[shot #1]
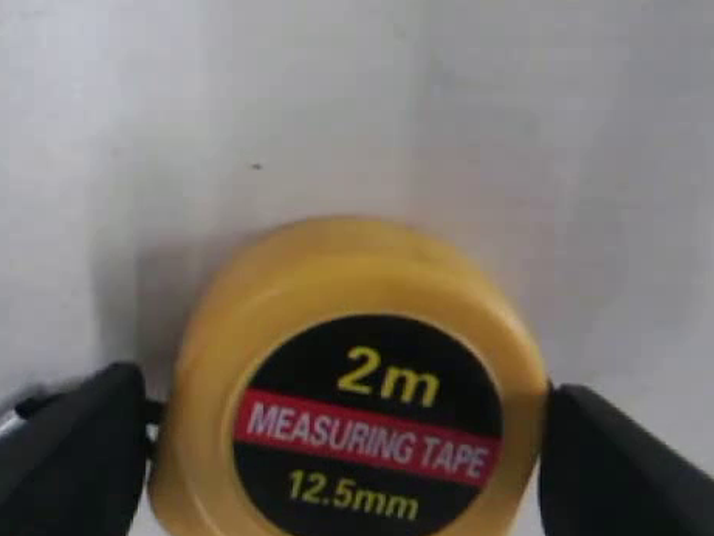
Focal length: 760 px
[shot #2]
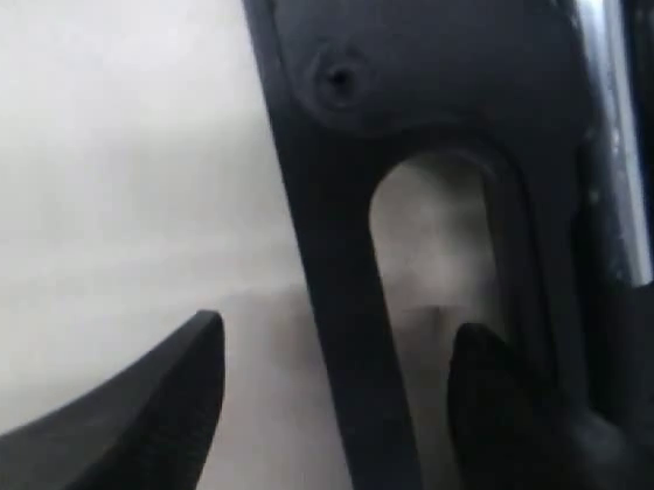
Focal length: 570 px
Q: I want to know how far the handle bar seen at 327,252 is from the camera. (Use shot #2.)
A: approx. 10.2 cm
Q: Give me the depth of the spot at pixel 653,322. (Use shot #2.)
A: approx. 10.5 cm
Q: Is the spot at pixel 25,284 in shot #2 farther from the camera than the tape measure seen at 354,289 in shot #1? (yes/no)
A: yes
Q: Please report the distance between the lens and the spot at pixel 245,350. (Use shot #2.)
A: approx. 14.2 cm
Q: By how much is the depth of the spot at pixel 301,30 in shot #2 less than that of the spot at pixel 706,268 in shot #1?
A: 3.9 cm
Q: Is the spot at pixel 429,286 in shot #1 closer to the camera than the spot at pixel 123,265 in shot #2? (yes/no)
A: yes
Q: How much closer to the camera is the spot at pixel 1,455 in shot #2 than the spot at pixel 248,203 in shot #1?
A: 5.8 cm
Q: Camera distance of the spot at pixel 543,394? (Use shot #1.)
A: approx. 11.8 cm
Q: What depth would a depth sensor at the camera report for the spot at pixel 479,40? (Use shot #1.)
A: approx. 11.5 cm
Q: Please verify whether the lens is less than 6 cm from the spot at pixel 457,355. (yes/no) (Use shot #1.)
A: no
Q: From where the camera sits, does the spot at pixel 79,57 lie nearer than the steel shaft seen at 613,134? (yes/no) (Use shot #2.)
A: no
